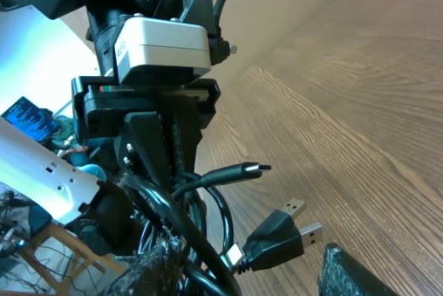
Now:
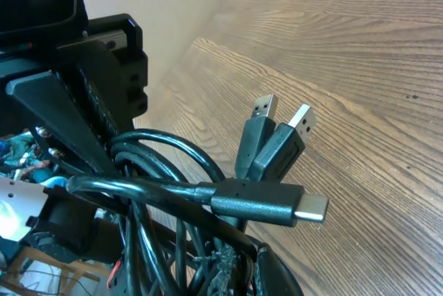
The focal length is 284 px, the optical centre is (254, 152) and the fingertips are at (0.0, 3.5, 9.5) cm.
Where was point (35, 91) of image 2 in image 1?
[142, 124]
